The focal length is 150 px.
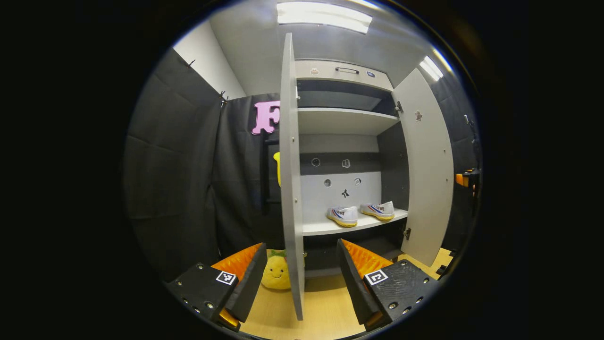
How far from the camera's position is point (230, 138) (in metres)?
1.07

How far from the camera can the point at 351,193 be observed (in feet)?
2.44

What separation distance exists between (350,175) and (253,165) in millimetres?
690

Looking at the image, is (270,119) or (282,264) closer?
(282,264)

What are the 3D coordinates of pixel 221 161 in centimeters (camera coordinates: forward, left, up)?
(106.9, 62.0, 9.7)

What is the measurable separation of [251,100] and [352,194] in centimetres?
112.4

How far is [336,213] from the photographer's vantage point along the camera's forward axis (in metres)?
0.52

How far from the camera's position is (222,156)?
1.07 m

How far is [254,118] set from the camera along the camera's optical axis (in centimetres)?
107.7

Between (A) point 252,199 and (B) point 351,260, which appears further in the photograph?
(A) point 252,199

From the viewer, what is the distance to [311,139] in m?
0.73

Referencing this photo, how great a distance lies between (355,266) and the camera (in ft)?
0.31

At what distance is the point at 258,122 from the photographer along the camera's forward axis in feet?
3.56

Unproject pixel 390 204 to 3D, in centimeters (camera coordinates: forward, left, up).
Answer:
(45.9, -32.1, -13.2)

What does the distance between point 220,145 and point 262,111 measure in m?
0.46

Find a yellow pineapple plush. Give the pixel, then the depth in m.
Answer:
(276,274), 0.481 m

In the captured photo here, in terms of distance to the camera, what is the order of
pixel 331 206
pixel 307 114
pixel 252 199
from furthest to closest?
pixel 252 199, pixel 331 206, pixel 307 114

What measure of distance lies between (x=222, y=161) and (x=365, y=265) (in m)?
1.19
